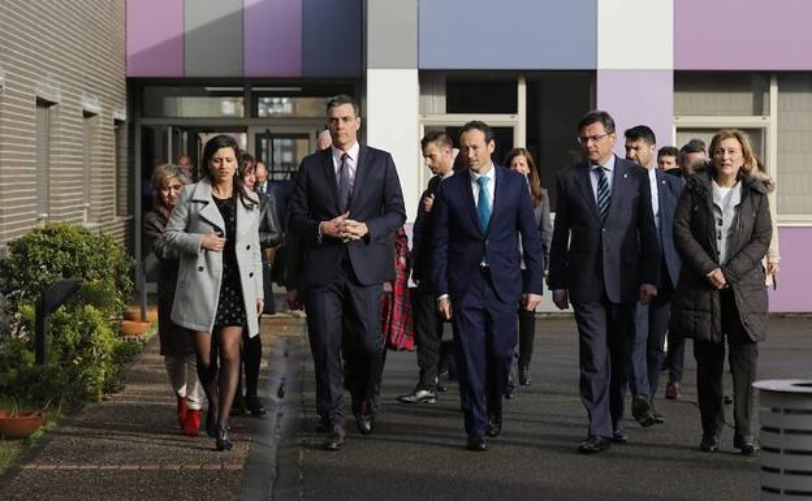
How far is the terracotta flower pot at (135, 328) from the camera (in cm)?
1657.8
